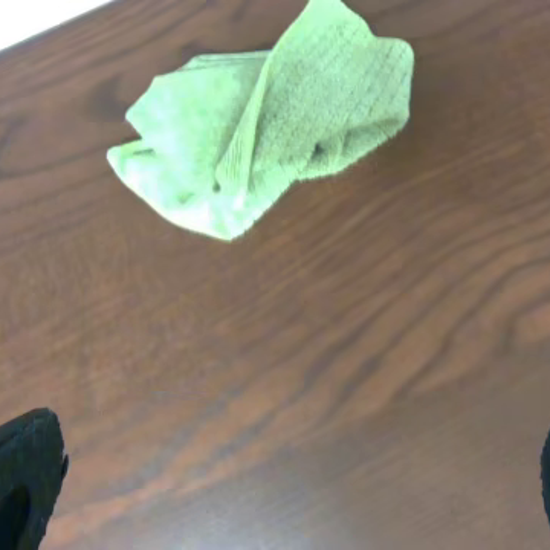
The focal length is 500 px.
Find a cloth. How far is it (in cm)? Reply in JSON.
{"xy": [254, 121], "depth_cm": 27.6}
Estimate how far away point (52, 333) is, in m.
0.319
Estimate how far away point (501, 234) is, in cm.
30.1
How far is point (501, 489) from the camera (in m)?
0.273
